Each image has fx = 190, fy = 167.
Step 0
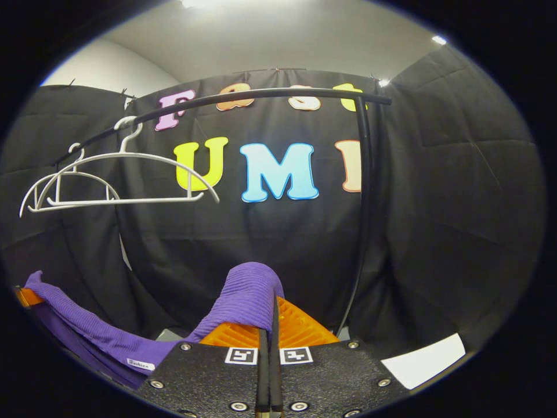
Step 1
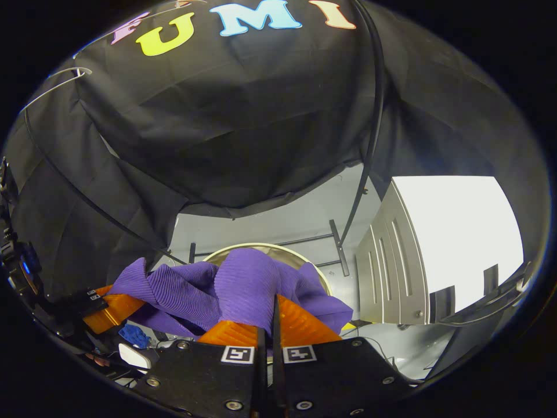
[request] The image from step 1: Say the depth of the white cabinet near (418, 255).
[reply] 26.9 centimeters
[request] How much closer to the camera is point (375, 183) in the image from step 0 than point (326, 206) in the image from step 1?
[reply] 14.9 centimeters
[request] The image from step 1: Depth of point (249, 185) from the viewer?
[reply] 101.4 centimeters
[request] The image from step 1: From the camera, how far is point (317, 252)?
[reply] 88.0 centimeters
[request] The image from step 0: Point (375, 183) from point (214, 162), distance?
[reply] 84.4 centimeters
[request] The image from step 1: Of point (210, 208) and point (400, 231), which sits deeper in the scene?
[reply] point (210, 208)
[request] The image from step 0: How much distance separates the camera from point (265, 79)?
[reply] 90.0 centimeters
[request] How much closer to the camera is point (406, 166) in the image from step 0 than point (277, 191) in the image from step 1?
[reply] 33.9 centimeters
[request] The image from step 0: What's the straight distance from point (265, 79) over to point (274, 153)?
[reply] 61.4 centimeters
